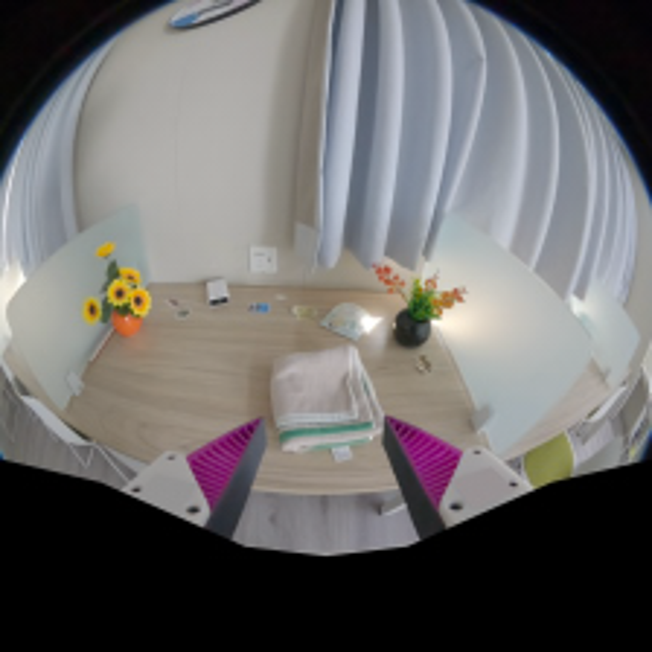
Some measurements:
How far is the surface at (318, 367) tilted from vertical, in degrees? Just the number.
69

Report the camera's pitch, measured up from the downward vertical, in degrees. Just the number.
50

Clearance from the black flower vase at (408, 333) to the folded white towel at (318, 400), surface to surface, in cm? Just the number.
17.1

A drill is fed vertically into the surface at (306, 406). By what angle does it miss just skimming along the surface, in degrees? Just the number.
83

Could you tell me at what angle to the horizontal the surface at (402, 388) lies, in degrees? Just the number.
0

